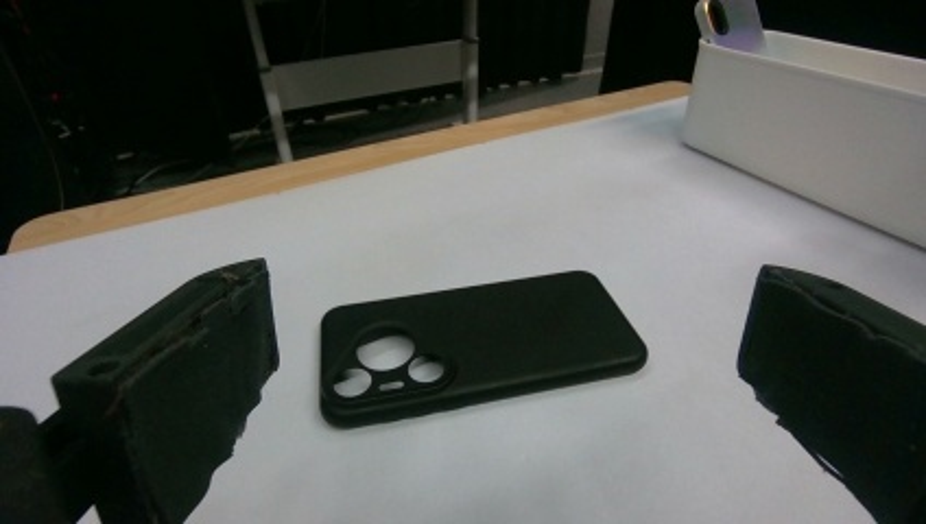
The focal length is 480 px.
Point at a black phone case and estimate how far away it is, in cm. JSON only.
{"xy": [477, 337], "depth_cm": 24.8}
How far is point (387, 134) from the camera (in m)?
2.058
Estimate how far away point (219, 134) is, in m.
1.554
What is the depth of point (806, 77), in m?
0.347
